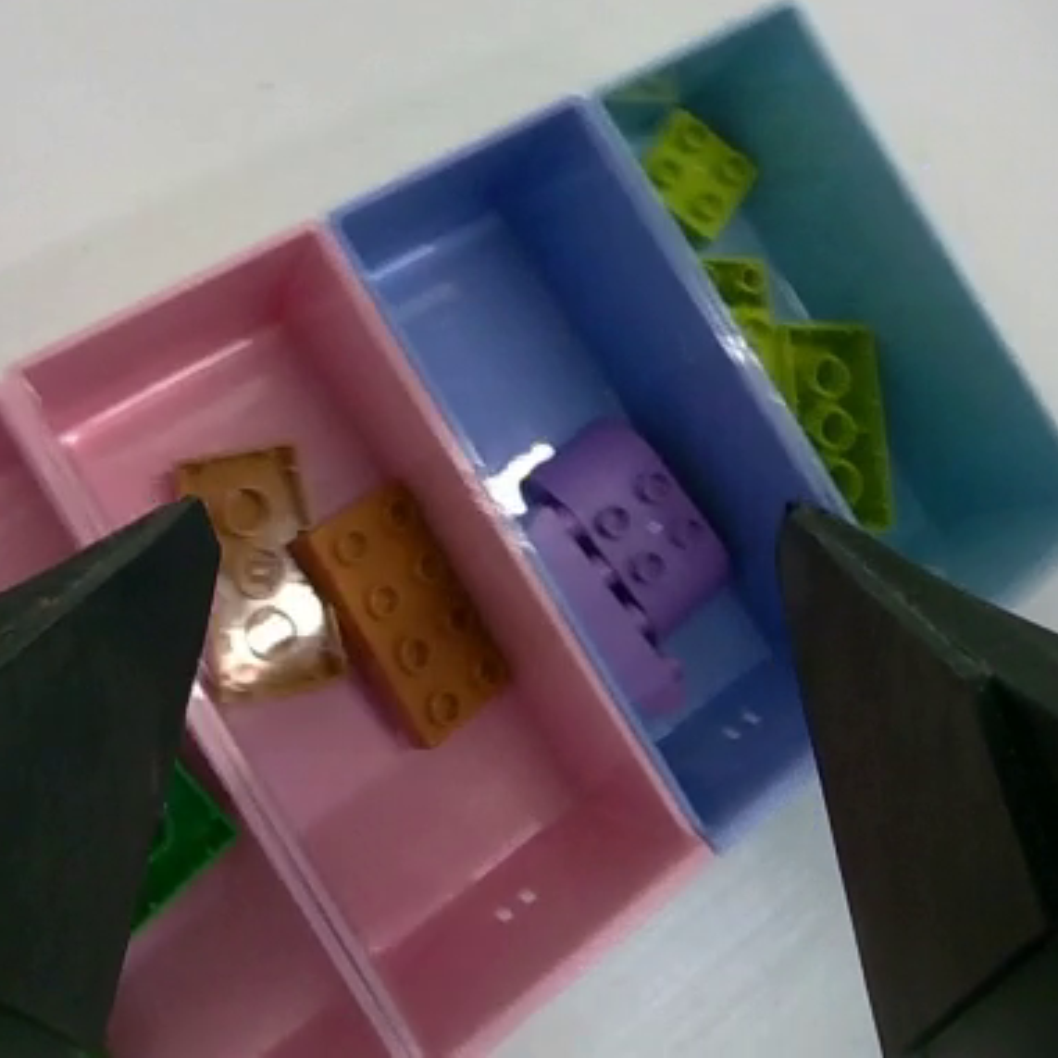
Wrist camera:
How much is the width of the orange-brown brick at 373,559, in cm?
The orange-brown brick at 373,559: about 3.2 centimeters.

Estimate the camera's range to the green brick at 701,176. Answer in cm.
Its depth is about 33.4 centimeters.

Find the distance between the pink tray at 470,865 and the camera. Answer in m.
I'd say 0.288 meters.

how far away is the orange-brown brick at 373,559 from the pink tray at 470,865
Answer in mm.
Roughly 87 millimeters in a straight line.

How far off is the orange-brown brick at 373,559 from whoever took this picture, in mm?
That's 279 millimeters.

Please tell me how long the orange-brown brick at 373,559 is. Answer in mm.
Roughly 62 millimeters.

